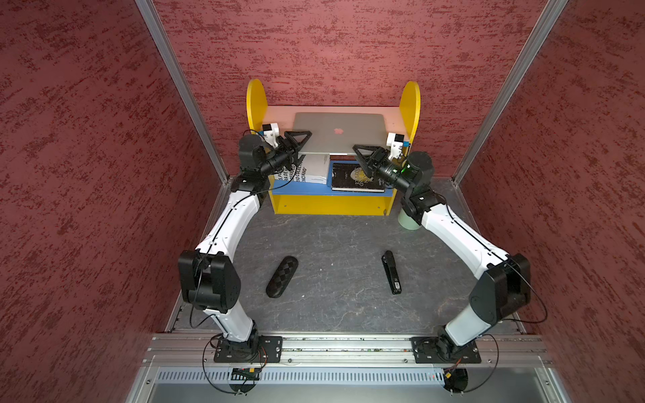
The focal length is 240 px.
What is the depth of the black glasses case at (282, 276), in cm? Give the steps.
Physical size: about 16.5 cm
Opposite edges: (270, 297), (294, 256)
Apparent size = sqrt((294 - 270)^2 + (297 - 256)^2) = 48 px
Depth = focal length * physical size / apparent size = 240 * 16.5 / 48 = 82.5 cm
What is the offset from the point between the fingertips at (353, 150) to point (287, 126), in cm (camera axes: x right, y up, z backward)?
-21.2, 10.1, -9.7
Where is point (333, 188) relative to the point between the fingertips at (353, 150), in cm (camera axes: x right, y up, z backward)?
-5.6, -9.9, -25.9
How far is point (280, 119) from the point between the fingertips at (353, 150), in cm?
30.5
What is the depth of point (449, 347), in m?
0.66
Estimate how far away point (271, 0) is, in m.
0.71
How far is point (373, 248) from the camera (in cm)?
98.5
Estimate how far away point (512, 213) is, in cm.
90.0
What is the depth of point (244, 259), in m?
0.95
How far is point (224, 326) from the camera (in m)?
0.57
